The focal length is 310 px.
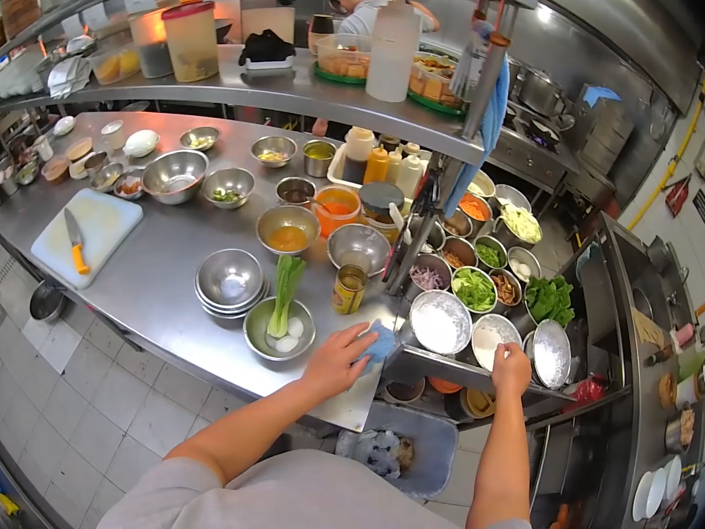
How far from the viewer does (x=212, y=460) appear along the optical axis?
31.0cm

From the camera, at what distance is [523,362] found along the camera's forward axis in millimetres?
539

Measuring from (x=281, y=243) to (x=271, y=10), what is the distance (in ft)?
2.012

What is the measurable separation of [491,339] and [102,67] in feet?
4.082

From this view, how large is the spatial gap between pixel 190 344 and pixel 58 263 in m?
0.582

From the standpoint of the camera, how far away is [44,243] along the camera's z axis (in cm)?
66.0

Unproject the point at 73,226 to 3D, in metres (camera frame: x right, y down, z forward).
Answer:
(-0.941, -0.140, 0.707)

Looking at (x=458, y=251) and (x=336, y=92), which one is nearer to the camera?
(x=336, y=92)

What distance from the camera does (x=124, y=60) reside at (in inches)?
18.55

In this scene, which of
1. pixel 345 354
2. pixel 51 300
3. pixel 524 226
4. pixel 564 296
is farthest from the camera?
pixel 51 300

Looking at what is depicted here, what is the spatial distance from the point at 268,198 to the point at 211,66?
22.00 inches

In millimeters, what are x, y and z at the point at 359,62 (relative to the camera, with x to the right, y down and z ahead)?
(27, -359, 458)

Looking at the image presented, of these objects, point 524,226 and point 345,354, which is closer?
point 345,354

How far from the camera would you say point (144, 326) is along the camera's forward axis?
63.8 cm

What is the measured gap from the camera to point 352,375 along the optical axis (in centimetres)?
50.8

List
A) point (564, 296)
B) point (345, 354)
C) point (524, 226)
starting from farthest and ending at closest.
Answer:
point (524, 226)
point (564, 296)
point (345, 354)

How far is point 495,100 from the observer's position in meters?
0.447

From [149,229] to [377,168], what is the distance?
2.462ft

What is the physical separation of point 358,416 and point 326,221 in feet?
1.756

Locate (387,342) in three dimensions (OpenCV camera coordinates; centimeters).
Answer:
(6.4, 13.8, 53.2)

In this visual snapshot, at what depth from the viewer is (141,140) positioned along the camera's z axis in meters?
1.004

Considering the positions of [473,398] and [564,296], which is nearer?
[564,296]

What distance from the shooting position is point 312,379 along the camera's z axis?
0.465m
